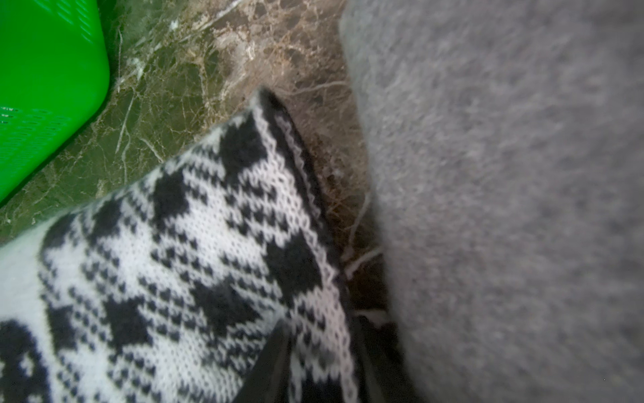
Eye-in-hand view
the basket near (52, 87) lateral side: left
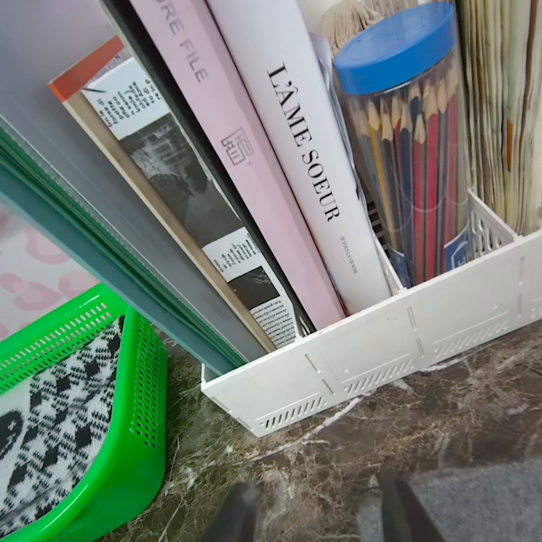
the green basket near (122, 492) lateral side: left
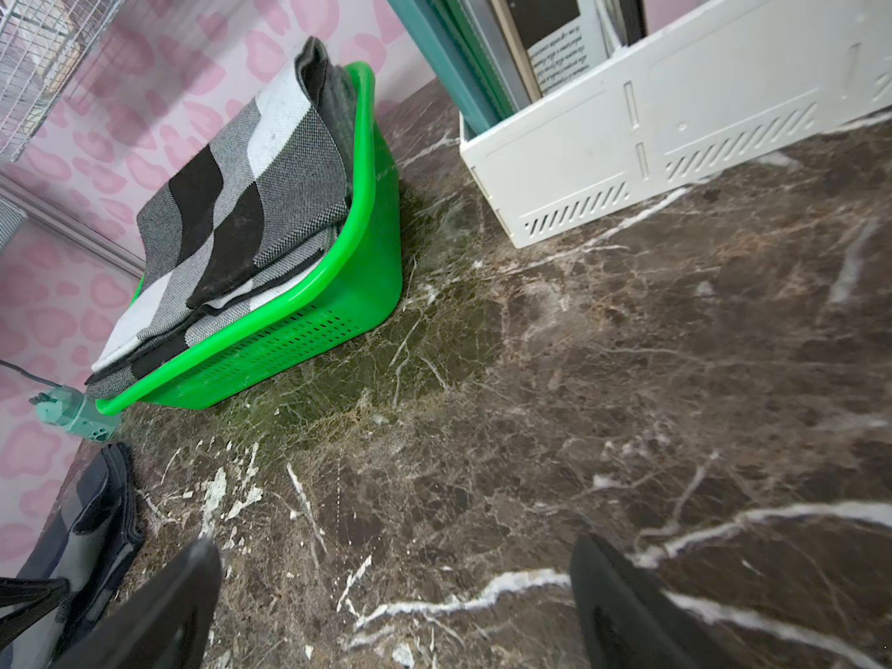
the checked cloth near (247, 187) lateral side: left
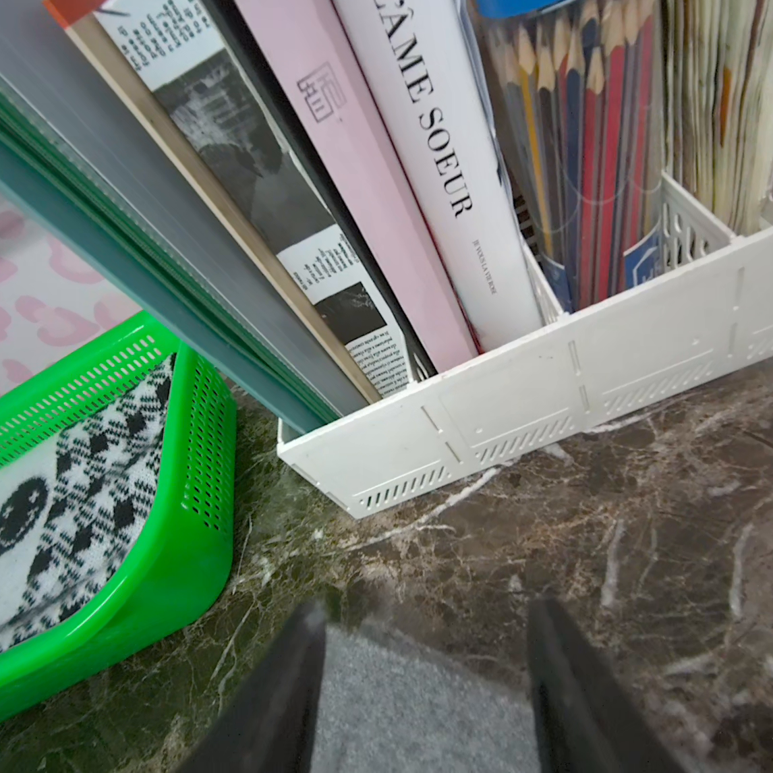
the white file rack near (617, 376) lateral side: right
